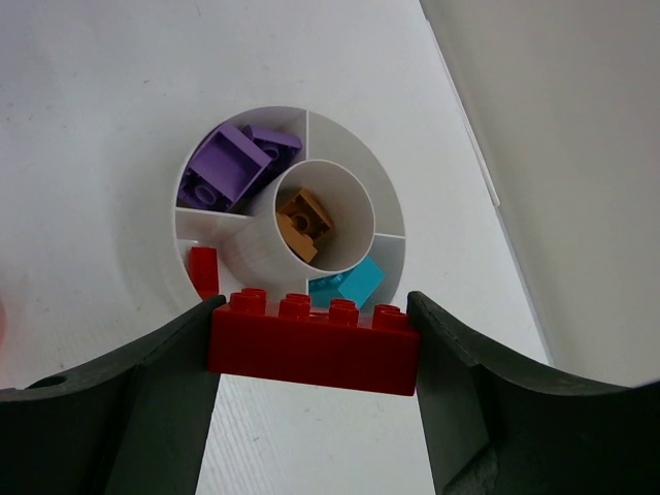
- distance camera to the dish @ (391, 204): 28 cm
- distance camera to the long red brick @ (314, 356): 12 cm
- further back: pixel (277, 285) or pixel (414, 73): Pixel (414, 73)
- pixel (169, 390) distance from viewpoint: 9 cm
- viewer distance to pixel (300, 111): 25 cm
